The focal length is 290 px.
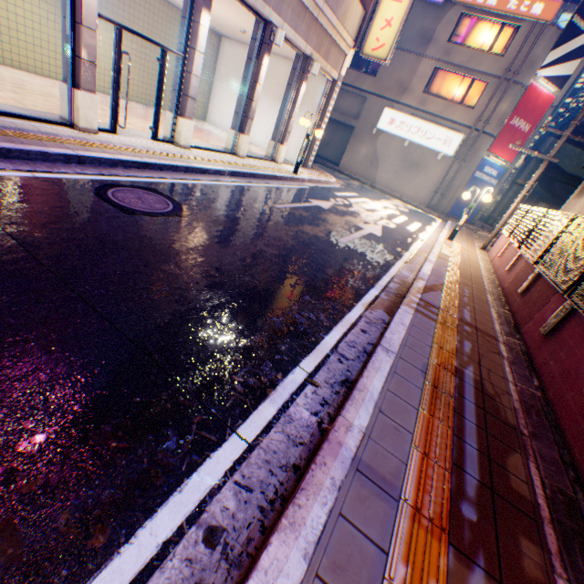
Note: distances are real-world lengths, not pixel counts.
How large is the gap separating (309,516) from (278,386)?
113 cm

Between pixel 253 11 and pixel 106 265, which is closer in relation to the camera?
pixel 106 265

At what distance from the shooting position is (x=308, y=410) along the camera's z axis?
2600mm

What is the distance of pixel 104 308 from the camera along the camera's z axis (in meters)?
2.77

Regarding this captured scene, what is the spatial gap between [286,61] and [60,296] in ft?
56.9

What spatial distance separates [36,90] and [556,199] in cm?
8480

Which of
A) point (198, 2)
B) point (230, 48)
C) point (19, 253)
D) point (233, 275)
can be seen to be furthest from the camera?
point (230, 48)

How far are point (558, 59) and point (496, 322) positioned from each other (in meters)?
23.1

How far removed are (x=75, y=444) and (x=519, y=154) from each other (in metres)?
28.7

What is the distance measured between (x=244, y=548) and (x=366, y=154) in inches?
1042

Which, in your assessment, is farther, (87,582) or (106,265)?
(106,265)

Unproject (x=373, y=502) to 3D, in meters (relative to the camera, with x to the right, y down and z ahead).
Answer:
(0.53, 1.37, 1.91)

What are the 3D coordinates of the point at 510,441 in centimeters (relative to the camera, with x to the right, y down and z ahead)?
(217, 148, 290)

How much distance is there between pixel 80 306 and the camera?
2.70 meters

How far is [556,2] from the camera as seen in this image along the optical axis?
16.7 metres

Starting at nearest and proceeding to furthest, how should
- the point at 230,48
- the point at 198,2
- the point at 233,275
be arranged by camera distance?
the point at 233,275, the point at 198,2, the point at 230,48

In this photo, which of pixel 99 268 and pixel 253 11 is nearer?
pixel 99 268

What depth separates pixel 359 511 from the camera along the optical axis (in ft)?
5.99

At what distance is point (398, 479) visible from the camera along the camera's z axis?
2107 mm

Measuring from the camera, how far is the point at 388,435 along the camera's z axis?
2414 mm

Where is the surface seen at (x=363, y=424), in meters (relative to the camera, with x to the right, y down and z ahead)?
(0.59, 1.10, 2.42)

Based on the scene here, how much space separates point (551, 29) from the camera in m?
17.2

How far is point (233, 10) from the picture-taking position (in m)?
10.5
